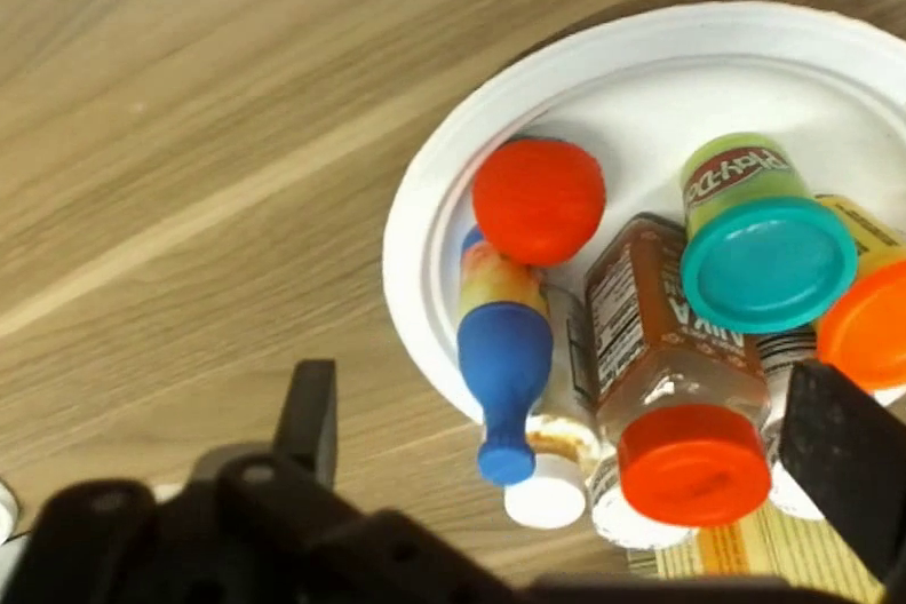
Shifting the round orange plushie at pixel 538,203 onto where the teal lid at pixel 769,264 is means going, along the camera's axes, 66 millimeters to the right, 20 millimeters down and 20 millimeters back.
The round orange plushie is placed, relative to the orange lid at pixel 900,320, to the left in this shot.
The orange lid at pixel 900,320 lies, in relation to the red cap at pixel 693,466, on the right side of it in the image.
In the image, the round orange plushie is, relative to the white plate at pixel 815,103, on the left.
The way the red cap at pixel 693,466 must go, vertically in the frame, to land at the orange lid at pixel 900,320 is up.
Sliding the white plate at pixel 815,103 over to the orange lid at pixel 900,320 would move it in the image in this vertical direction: down.
